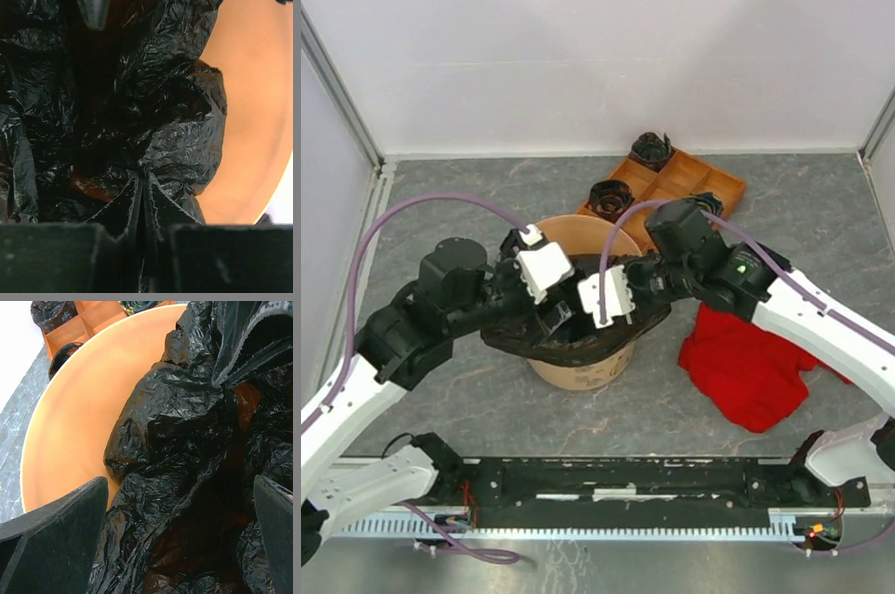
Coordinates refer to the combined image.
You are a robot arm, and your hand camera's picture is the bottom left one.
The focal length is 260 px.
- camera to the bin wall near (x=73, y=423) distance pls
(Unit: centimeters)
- That's 26.1 centimeters.
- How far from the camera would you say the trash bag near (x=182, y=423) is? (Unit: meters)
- About 0.194 meters from the camera.
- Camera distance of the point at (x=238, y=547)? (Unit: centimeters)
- That's 15.7 centimeters.
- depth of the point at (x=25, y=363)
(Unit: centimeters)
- Its depth is about 63.1 centimeters.
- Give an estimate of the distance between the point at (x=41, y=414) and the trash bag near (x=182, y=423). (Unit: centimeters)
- It comes to 12.5 centimeters.
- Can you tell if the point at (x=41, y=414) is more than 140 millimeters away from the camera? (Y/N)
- Y.
